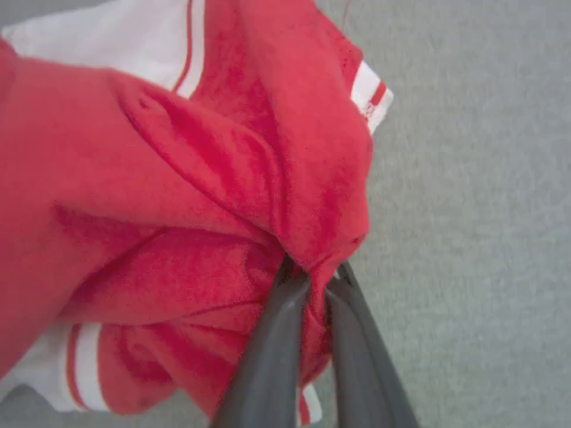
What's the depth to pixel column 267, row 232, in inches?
About 4.4 in.
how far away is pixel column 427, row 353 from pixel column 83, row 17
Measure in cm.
About 23.5 cm.
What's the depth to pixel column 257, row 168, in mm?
About 113 mm.
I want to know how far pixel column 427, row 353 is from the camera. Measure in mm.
About 114 mm.
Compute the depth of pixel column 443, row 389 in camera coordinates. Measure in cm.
About 11.1 cm.
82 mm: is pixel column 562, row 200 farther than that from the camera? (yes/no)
Yes.
